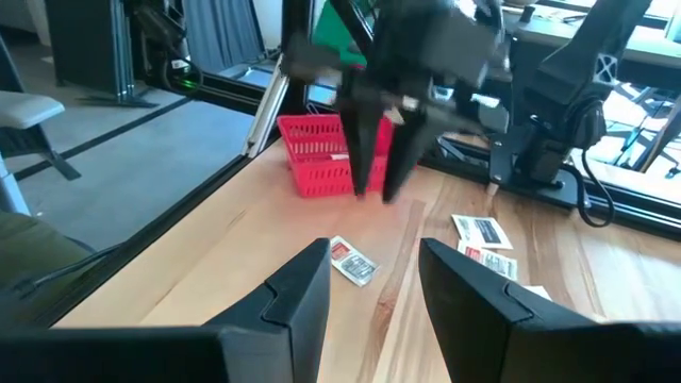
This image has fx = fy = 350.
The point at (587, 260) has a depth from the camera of 38 cm.
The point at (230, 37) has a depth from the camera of 281 cm.
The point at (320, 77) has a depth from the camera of 25 cm.
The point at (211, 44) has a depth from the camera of 260 cm.
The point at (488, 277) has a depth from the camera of 8 cm.
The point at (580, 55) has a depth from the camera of 38 cm.
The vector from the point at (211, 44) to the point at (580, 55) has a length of 275 cm.
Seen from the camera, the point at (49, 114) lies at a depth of 64 cm.
